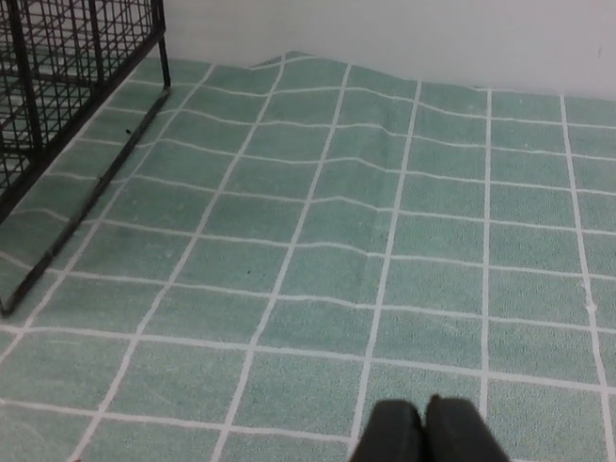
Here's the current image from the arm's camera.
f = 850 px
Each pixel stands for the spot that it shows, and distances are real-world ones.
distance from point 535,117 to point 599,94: 6 cm.
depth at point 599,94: 57 cm.
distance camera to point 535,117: 55 cm.
